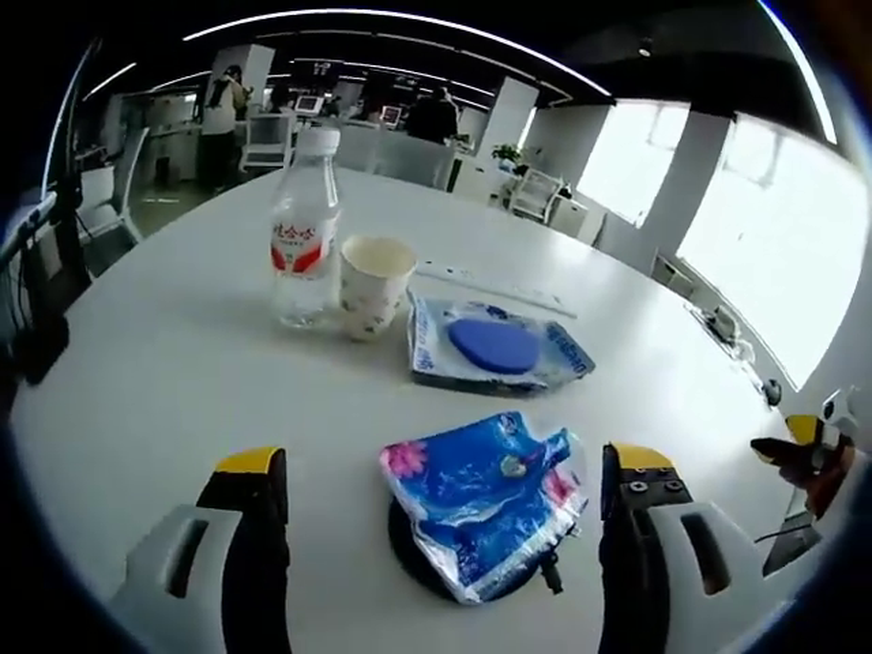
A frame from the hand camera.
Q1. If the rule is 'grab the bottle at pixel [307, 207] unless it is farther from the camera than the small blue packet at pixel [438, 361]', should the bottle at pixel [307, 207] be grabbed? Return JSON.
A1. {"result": "yes"}

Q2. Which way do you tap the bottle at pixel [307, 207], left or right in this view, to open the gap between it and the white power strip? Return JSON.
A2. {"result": "left"}

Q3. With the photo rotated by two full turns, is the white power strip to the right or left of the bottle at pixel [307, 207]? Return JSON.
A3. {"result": "right"}

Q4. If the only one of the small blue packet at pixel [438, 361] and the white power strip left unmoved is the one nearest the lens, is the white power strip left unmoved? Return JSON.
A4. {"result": "no"}

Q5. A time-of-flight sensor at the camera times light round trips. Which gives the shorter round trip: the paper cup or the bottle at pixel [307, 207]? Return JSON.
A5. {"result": "the bottle"}

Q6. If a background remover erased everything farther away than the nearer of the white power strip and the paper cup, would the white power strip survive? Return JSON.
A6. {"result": "no"}

